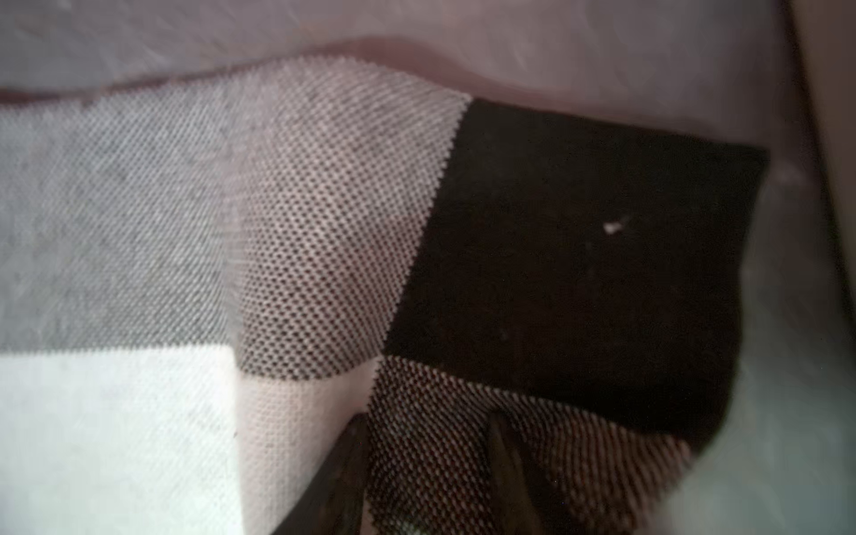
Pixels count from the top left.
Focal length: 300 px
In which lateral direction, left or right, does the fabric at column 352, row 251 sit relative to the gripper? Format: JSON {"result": "left"}
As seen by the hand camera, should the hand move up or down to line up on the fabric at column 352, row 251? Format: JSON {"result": "up"}
